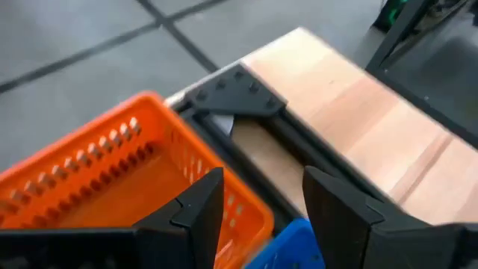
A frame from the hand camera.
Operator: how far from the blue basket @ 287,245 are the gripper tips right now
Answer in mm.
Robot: Around 42 mm.
